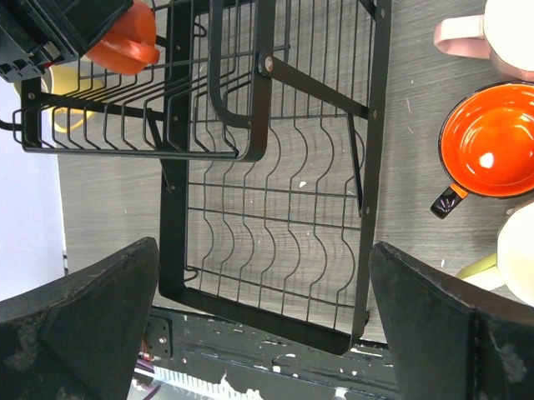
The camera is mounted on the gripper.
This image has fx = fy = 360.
closer to the fingers: the rack at (263, 93) or the orange mug at (506, 135)
rack

How far ahead of your fingertips is the yellow cup at (62, 83), counting only the way the gripper faces, in m?
0.245

For alignment with the yellow cup at (62, 83), is a rightward move of the end effector required?
No

